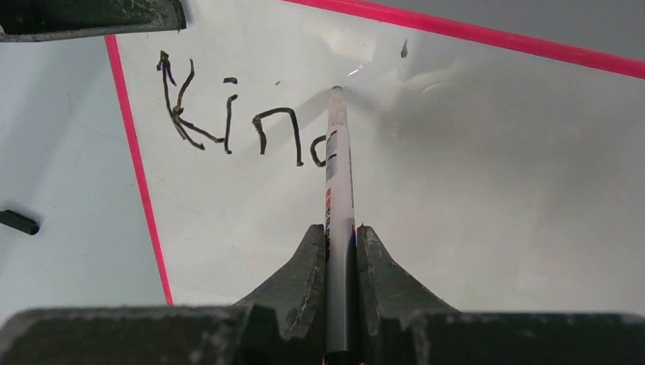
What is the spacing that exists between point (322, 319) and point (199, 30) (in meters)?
0.15

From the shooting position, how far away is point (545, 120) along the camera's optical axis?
0.18 metres

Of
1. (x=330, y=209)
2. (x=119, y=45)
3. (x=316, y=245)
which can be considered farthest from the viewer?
(x=119, y=45)

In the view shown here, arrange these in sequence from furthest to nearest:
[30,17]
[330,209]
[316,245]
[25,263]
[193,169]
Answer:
[25,263] → [193,169] → [30,17] → [330,209] → [316,245]

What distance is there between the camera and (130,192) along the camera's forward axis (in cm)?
42.0

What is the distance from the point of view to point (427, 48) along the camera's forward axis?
0.573 ft

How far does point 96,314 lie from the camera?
3.6 centimetres

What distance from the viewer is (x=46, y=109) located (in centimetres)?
44.4

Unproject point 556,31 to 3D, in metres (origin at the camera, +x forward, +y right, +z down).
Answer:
(0.417, 0.244, -0.158)

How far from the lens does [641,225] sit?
0.649 ft

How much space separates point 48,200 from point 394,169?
0.38 meters

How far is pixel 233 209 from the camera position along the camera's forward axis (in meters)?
0.26

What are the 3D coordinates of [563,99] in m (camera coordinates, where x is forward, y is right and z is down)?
(0.172, 0.104, -0.036)

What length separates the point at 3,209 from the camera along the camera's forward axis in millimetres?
428

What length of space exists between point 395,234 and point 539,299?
0.10m

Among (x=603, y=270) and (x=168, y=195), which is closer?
(x=603, y=270)

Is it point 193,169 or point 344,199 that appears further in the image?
point 193,169

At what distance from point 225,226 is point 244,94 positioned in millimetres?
95

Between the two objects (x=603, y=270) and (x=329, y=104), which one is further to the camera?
(x=603, y=270)

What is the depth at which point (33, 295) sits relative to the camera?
0.41 meters

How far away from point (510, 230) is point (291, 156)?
12.5cm

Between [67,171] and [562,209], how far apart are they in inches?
17.36

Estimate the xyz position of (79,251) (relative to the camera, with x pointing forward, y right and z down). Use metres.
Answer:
(0.413, -0.235, 0.068)
